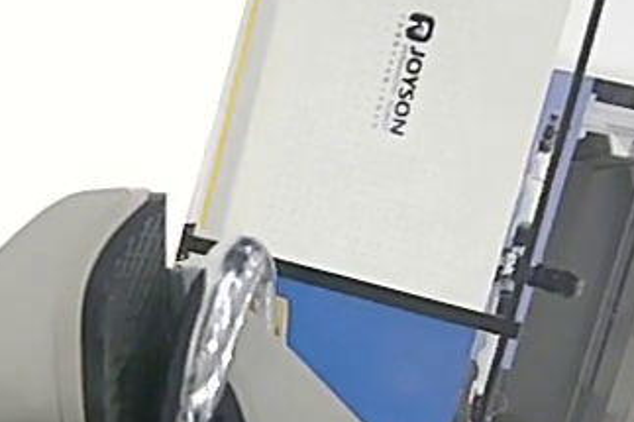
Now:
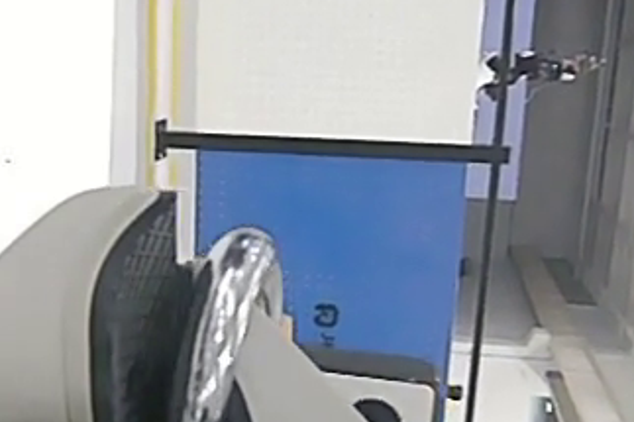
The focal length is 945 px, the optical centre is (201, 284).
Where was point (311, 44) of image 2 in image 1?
[349, 183]
